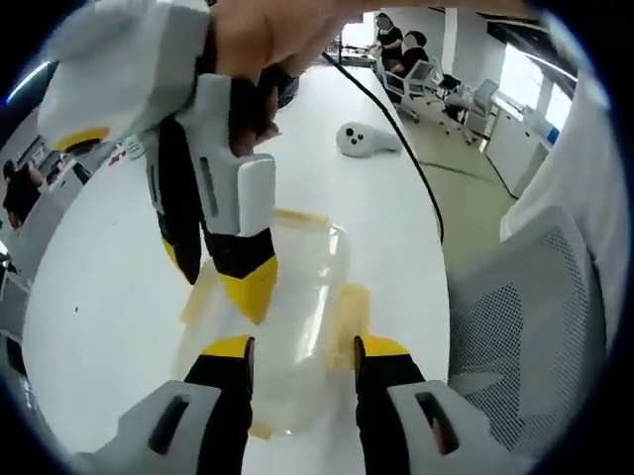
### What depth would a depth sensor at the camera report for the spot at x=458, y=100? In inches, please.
Around 73.2 in.

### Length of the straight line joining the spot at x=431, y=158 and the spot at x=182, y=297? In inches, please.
Around 85.2 in.

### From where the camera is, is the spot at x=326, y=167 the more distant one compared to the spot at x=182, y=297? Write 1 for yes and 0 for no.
1

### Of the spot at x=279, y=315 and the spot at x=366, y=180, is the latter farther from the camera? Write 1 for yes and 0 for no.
1

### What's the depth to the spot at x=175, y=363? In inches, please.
Around 6.6 in.

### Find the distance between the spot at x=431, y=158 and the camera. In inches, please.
Around 67.1 in.

